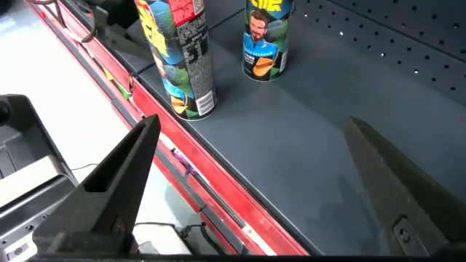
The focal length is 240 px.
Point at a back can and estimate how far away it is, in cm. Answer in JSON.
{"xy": [267, 12], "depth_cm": 26.5}
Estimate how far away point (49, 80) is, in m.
1.581
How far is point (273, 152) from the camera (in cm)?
29.6
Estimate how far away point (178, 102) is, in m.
0.290
